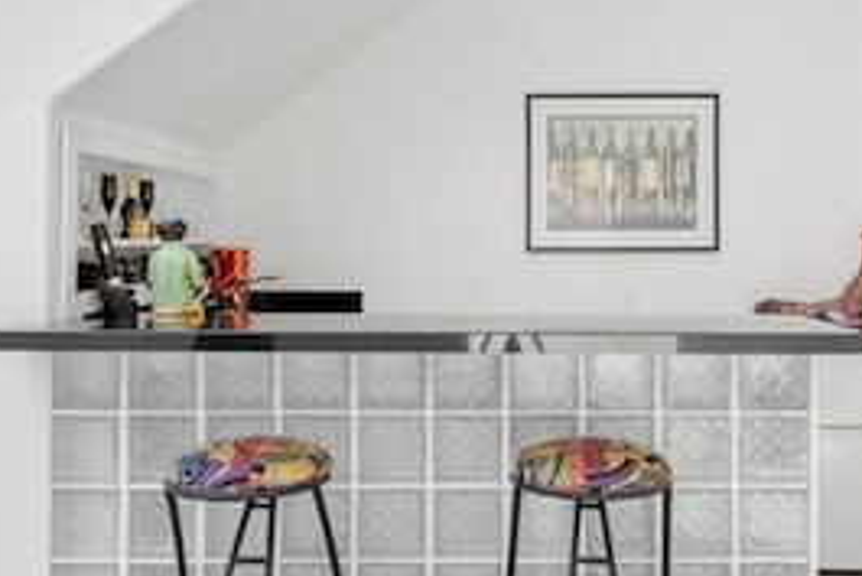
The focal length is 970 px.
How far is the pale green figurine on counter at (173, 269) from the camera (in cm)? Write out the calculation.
Edges: (176, 218), (176, 321)
Actual size ≈ 27.8 cm
Apparent size = 321 − 218 = 103 px
Depth = focal length × actual size / apparent size = 970 × 27.8 / 103 = 261.8 cm
